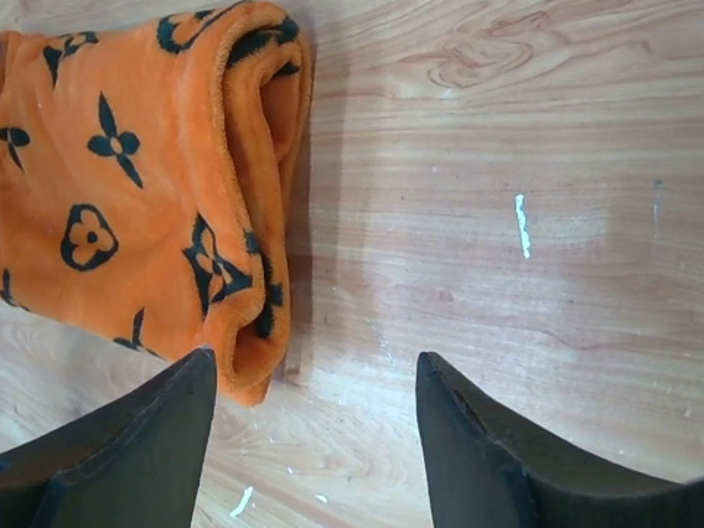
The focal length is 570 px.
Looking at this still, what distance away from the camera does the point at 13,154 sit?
415mm

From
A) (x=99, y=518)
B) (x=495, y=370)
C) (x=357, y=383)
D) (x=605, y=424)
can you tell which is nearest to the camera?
(x=99, y=518)

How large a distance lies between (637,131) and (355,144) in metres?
0.13

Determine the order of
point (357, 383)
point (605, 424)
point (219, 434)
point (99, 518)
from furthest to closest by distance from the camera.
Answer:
point (219, 434) > point (357, 383) > point (605, 424) > point (99, 518)

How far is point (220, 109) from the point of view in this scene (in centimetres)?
25.2

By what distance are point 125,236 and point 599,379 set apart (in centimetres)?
28.8

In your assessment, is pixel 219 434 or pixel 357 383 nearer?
pixel 357 383

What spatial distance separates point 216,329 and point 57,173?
19.9 cm

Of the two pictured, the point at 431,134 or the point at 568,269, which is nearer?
the point at 568,269

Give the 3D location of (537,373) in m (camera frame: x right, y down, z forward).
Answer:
(0.077, 0.045, 0.235)

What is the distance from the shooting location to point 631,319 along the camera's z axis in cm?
21.2

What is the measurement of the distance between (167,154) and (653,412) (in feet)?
0.80

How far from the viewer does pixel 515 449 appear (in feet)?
0.27

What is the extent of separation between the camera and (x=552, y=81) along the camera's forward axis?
0.737 ft

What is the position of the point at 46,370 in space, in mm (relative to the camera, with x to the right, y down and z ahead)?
(-280, 97, 509)

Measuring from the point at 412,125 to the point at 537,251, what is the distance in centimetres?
8.1

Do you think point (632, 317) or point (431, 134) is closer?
point (632, 317)

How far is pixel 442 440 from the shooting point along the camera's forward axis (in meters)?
0.11

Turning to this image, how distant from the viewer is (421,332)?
0.877 feet

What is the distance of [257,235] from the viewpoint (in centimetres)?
27.3

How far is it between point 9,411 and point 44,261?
0.866ft

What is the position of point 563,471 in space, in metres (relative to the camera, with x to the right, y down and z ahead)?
(0.027, 0.027, 0.073)

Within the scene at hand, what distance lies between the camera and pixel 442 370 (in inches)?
5.00
